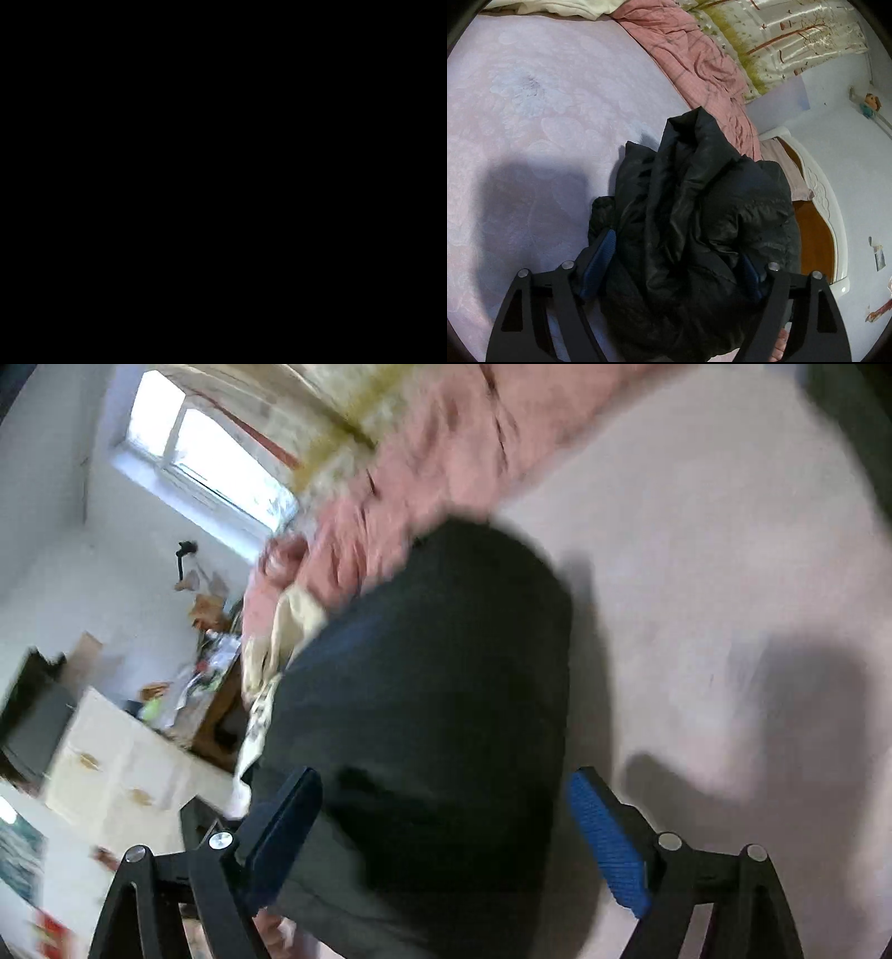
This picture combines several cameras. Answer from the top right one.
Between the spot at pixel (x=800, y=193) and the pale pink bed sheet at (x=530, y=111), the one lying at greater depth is the spot at pixel (x=800, y=193).
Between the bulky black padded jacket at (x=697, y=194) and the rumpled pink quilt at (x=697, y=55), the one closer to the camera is the bulky black padded jacket.
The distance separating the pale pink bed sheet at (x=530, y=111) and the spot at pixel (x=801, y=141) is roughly 170.7 cm.
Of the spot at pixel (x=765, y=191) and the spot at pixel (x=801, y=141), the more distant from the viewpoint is the spot at pixel (x=801, y=141).
